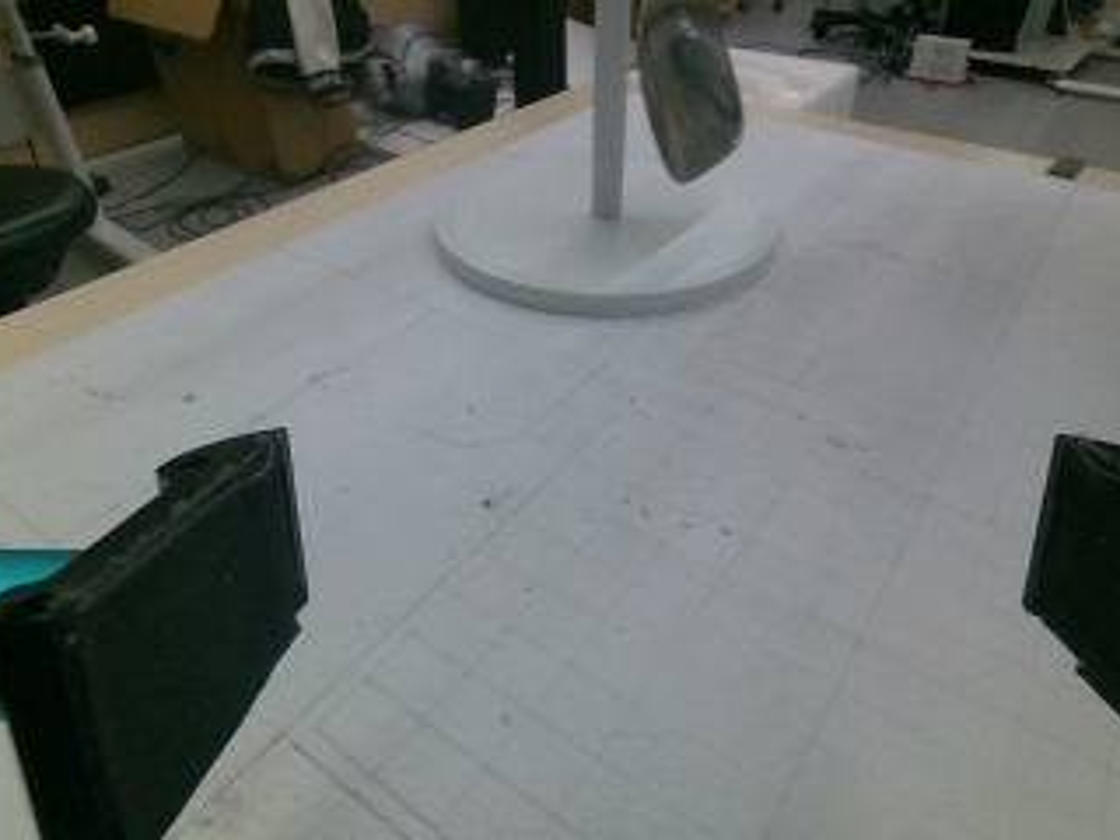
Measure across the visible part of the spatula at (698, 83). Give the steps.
Physical size ≈ 4.4 cm
Opposite edges: (646, 96), (731, 76)
Apparent size = sqrt((731 - 646)^2 + (96 - 76)^2) = 87 px
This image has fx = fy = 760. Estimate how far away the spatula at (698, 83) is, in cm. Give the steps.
Depth = focal length * physical size / apparent size = 760 * 4.4 / 87 = 38.4 cm
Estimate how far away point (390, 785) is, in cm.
20.5
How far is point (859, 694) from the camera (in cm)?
22.8
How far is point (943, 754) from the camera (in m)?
0.21
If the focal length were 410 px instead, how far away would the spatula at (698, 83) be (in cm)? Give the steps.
Depth = focal length * physical size / apparent size = 410 * 4.4 / 87 = 20.7 cm
